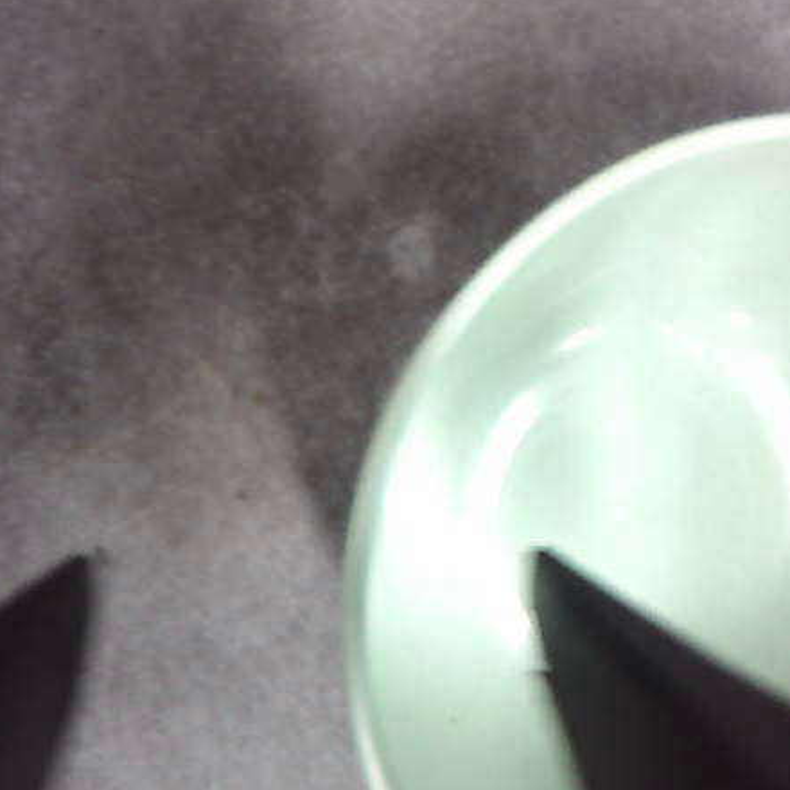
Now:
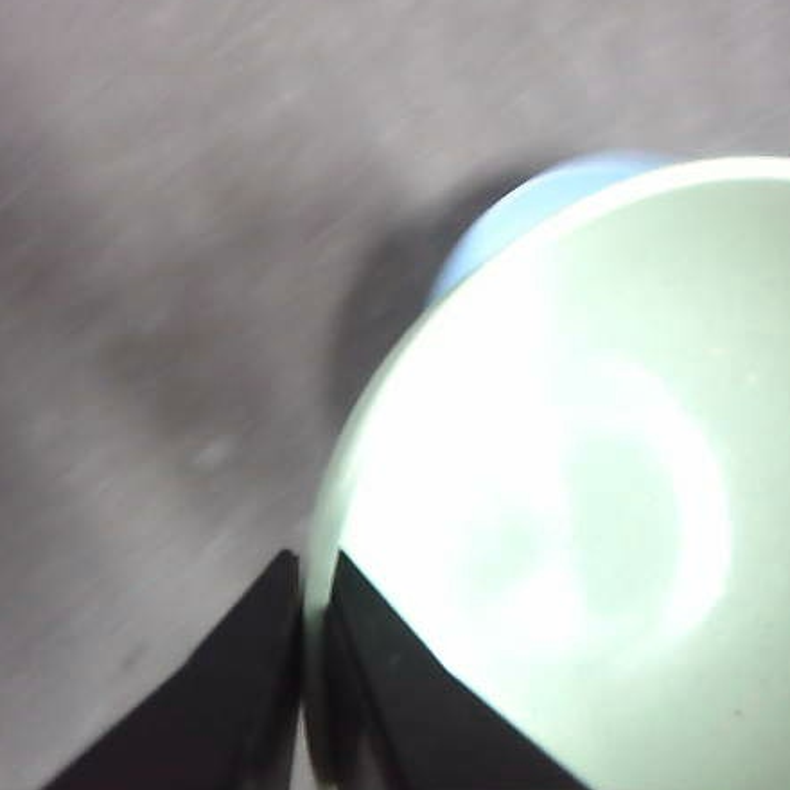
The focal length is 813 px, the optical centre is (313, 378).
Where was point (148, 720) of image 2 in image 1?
on the gripper
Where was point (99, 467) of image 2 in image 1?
out of view
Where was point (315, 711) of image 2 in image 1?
on the gripper
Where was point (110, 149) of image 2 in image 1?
out of view
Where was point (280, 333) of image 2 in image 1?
out of view
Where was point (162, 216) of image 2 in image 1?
out of view
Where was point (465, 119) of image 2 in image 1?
out of view
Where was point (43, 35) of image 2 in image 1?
out of view
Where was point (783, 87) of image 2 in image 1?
out of view
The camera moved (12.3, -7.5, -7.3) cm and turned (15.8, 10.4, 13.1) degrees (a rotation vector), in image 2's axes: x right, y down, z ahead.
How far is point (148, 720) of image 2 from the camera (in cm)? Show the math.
Same point in image 1: it moves with the camera, so can't triangulate
Depth ≈ 7.8 cm
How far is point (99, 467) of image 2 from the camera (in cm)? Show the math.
Same point in image 1: out of view, so can't triangulate
Depth ≈ 27.3 cm
